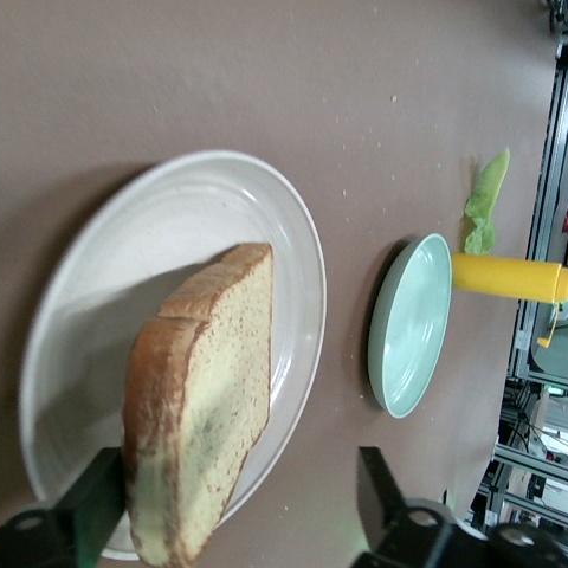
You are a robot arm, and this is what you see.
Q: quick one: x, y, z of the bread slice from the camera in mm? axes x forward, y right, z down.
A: (155, -25, 31)
